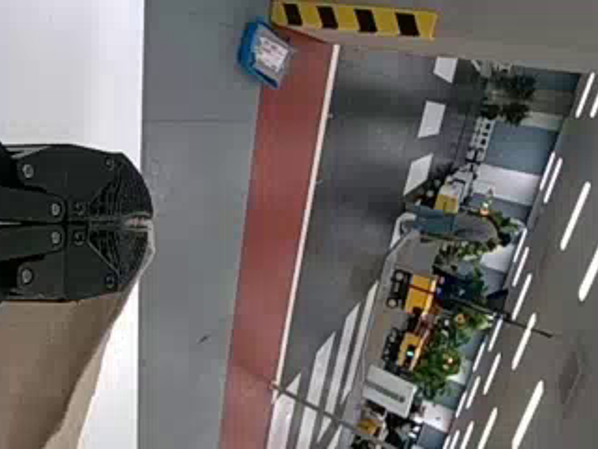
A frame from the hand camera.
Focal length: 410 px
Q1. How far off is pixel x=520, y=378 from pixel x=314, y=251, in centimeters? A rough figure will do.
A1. 597

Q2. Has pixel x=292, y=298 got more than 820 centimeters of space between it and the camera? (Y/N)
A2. N.

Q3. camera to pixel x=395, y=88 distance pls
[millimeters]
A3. 4381

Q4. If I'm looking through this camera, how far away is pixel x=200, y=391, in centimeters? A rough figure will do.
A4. 247

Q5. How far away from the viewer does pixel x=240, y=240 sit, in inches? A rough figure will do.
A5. 94

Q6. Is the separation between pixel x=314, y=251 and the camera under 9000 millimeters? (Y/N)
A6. Y.

